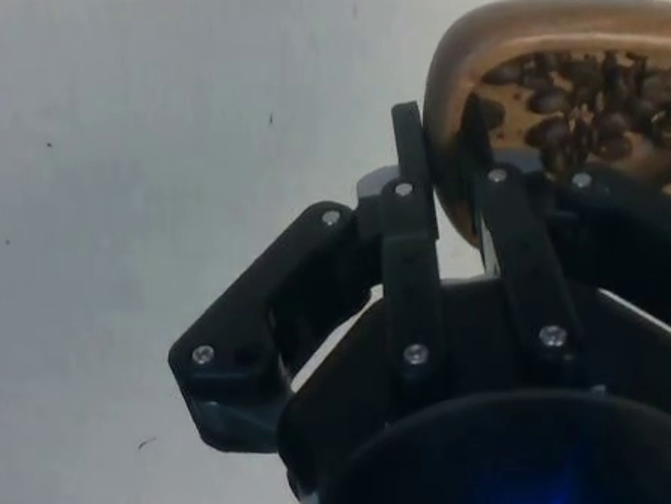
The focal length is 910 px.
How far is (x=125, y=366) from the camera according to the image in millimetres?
564

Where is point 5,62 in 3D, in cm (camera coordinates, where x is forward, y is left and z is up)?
(45.2, 16.2, 9.3)

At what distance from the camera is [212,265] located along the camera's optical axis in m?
0.525

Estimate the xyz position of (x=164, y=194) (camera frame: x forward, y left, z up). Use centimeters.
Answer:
(49.7, 9.3, 3.1)

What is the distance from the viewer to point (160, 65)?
0.456 m

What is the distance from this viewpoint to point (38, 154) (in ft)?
1.576

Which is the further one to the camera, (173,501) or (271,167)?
(173,501)

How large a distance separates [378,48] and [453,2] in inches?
1.66

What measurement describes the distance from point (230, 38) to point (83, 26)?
0.070 m

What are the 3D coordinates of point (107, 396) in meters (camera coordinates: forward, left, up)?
(0.577, 0.144, -0.092)

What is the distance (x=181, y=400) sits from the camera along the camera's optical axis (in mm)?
582

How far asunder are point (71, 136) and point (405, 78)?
0.174 metres

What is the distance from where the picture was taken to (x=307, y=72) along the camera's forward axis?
461 mm

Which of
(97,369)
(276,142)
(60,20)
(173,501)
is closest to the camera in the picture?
(60,20)

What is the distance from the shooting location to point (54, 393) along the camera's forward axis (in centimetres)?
57.4

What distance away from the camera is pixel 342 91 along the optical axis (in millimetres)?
467

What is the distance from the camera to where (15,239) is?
20.05 inches

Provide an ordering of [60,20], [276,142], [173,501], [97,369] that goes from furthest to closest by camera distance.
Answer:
[173,501] → [97,369] → [276,142] → [60,20]

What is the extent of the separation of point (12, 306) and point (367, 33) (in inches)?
10.25

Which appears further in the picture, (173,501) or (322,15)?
(173,501)

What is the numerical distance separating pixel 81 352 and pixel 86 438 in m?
0.074

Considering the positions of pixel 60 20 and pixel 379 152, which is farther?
pixel 379 152

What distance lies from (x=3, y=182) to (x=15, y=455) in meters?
0.208
